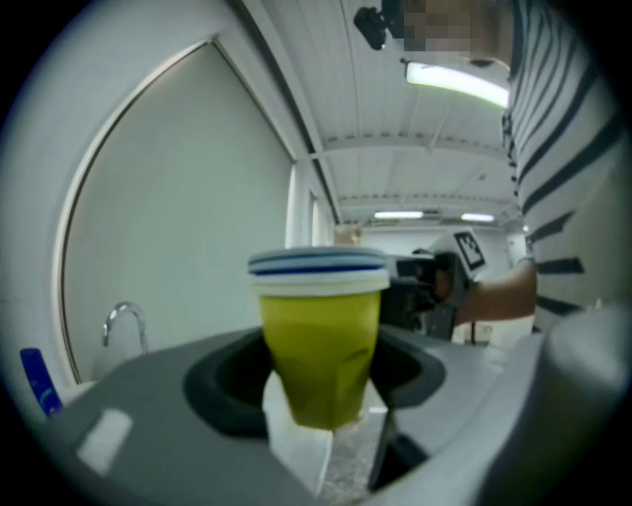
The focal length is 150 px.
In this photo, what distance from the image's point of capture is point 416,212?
3.171m

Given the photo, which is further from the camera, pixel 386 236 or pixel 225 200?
pixel 386 236

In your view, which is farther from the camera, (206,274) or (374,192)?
(374,192)

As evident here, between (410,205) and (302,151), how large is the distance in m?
2.728

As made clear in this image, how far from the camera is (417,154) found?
1.803 meters

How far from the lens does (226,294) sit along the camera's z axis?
0.734 meters

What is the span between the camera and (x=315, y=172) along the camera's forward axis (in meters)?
2.047

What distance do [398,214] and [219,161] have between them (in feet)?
11.738

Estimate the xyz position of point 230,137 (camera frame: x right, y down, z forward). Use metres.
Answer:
(-0.549, -0.717, 0.719)

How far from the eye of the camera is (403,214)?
10.551 feet

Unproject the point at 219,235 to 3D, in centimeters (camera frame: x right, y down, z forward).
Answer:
(-52.5, -8.7, 70.8)

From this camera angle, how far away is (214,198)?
0.667 meters

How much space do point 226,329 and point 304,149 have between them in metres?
1.931

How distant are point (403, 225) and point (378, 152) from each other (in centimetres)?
288.2

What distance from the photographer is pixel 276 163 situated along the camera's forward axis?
1.304m

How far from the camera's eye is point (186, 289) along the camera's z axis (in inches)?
19.80

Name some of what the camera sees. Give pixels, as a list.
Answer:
- cup (321, 341)
